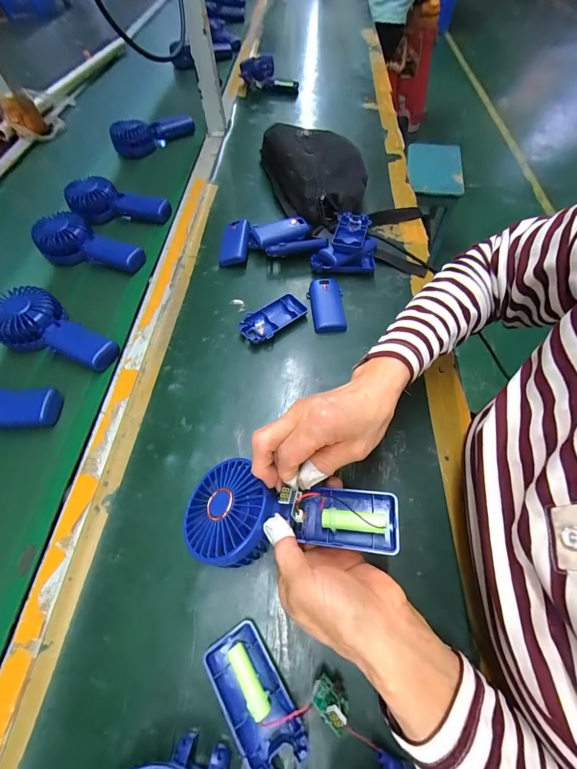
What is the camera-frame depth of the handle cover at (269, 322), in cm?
43.5
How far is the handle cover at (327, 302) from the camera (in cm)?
44.7
